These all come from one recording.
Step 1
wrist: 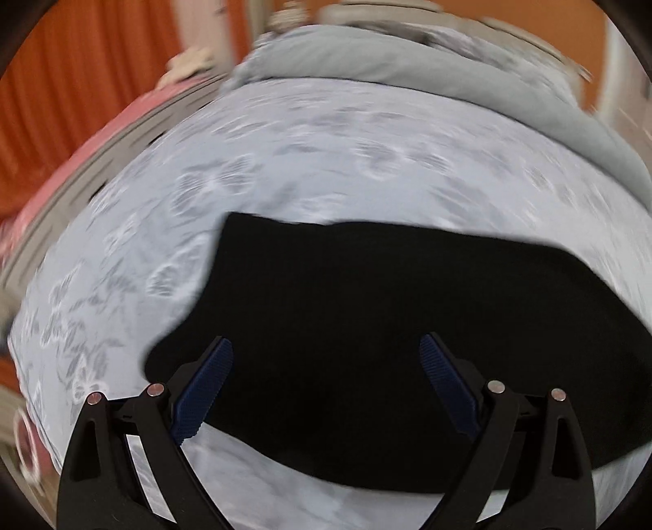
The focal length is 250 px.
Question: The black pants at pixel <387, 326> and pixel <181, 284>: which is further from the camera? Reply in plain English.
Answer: Pixel <181, 284> sits farther back.

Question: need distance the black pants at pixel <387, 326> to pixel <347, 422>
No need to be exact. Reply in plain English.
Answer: Close to 71 mm.

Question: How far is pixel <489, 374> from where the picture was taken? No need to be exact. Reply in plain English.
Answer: It's about 140 mm away.

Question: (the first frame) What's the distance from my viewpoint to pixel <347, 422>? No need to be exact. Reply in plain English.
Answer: About 132 mm.

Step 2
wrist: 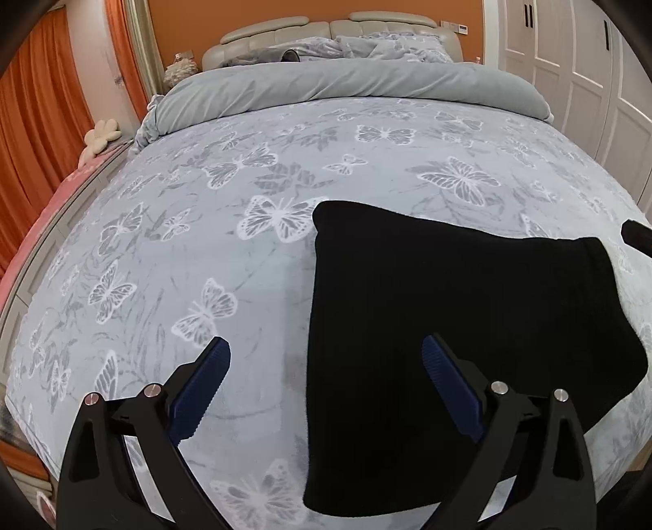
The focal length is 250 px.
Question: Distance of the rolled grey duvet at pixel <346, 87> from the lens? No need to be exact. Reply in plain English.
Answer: It's 691 mm away.

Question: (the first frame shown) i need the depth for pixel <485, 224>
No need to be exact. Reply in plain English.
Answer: Estimated at 242 mm.

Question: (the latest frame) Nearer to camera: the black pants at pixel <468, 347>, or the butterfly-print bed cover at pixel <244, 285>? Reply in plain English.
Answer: The black pants are closer.

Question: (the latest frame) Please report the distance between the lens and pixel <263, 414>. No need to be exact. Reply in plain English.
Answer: Its depth is about 160 mm.

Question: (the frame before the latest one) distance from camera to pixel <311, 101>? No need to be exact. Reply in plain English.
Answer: About 506 mm from the camera.

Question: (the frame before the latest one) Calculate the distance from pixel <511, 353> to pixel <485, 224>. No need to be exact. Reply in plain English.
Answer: Straight line: 155 mm.

